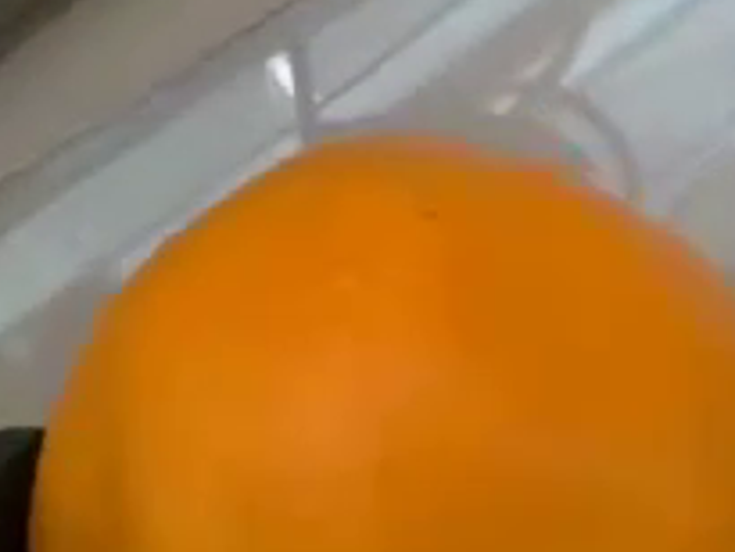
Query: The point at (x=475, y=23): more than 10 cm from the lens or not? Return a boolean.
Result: true
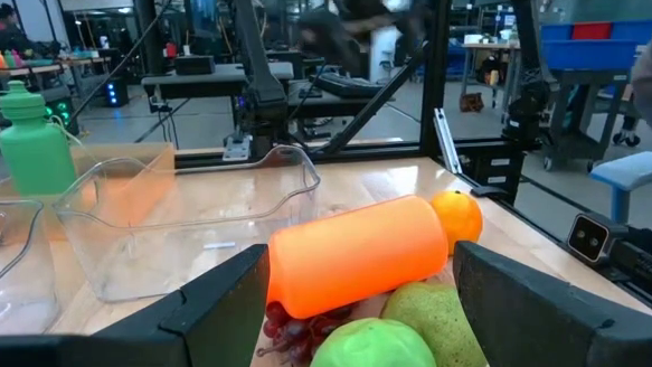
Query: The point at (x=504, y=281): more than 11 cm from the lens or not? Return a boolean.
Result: false
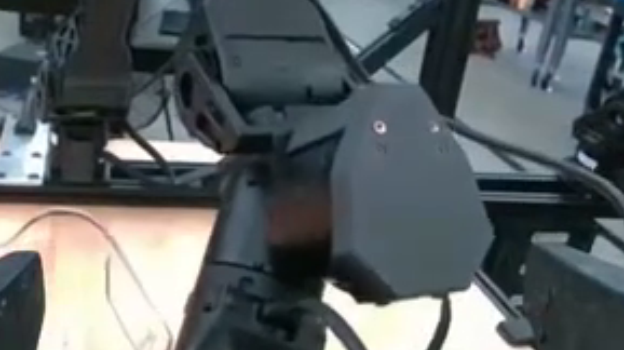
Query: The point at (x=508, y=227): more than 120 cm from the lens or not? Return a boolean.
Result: false
